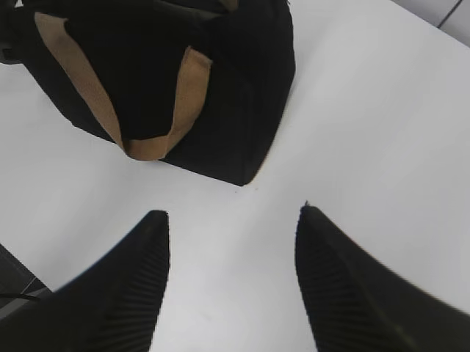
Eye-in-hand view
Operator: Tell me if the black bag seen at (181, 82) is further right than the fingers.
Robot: No
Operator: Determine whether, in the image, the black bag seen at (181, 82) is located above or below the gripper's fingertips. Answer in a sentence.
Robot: The black bag seen at (181, 82) appears above the gripper's fingertips in the image.
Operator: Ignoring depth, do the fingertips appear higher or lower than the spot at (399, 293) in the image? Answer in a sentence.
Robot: In the image, the fingertips appear higher than the spot at (399, 293).
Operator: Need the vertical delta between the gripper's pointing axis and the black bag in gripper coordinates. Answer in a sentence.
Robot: From the hand camera's perspective, the black bag is offset from the gripper centerline by 0.010 m up.
